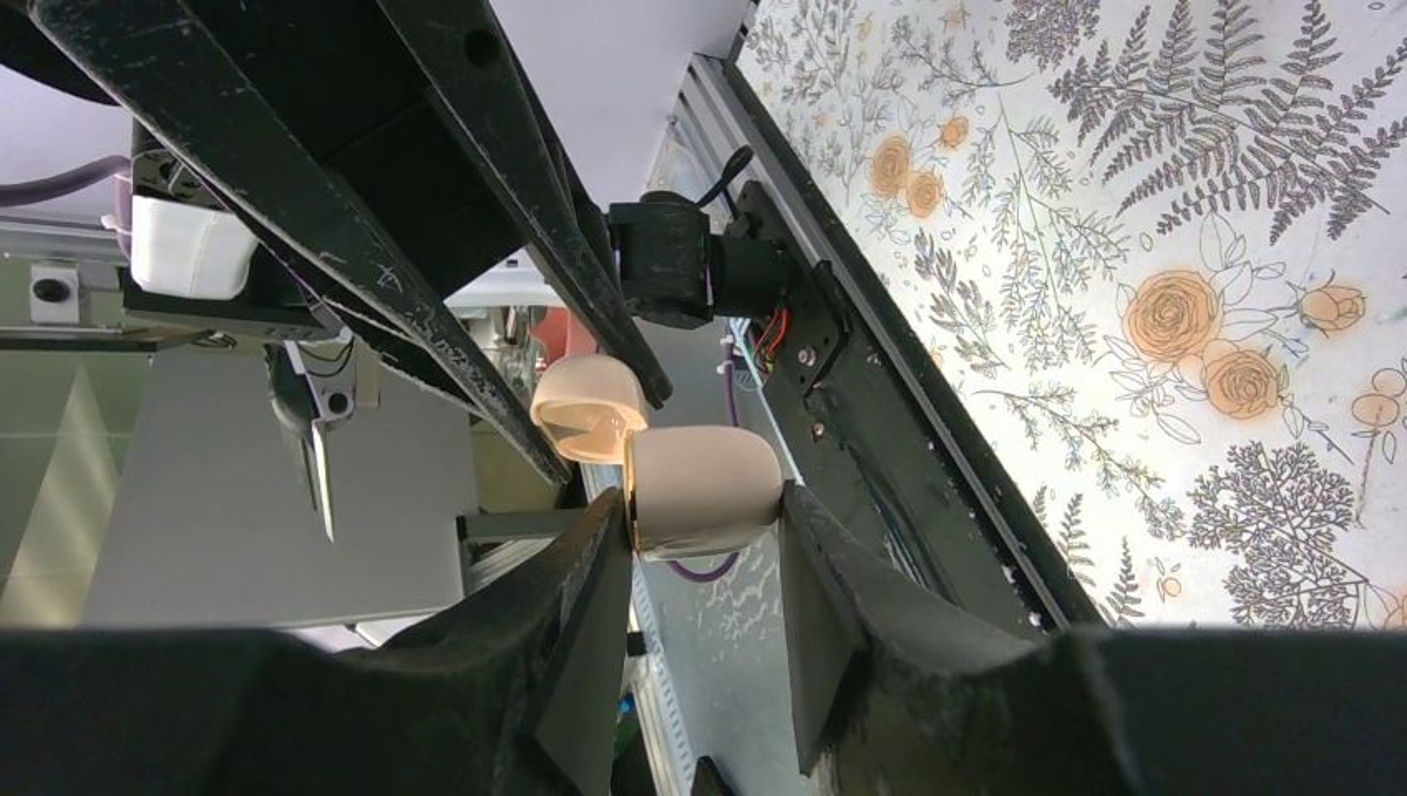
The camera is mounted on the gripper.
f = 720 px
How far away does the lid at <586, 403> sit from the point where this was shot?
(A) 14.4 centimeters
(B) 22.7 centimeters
A
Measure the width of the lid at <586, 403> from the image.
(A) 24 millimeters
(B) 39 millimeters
A
